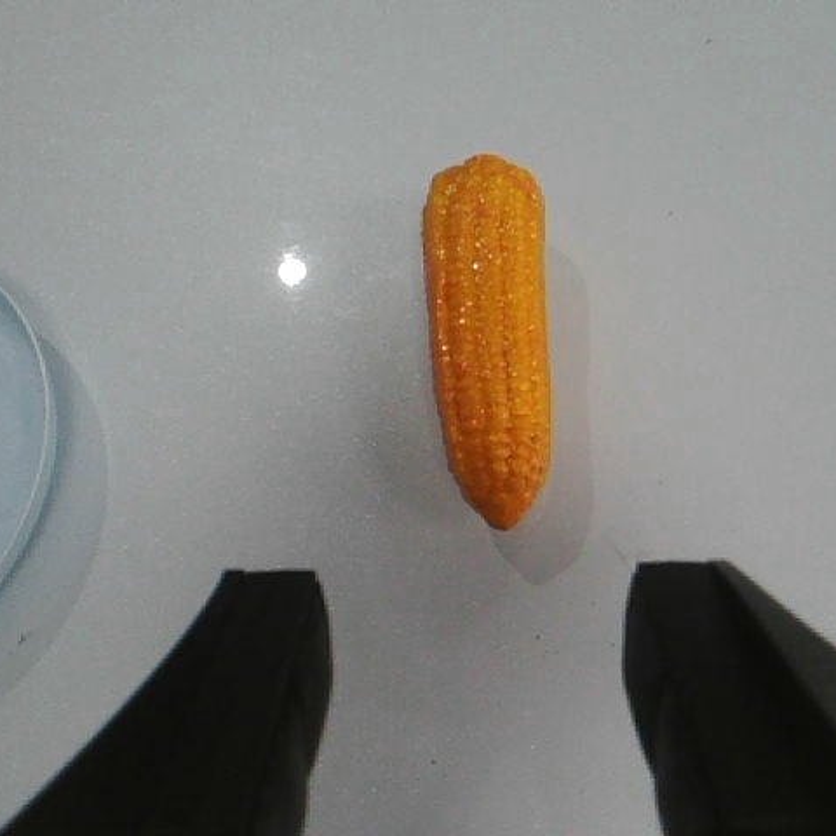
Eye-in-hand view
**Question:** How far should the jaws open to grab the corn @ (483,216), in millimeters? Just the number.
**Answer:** 40

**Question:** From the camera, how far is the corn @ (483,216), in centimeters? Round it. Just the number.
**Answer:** 30

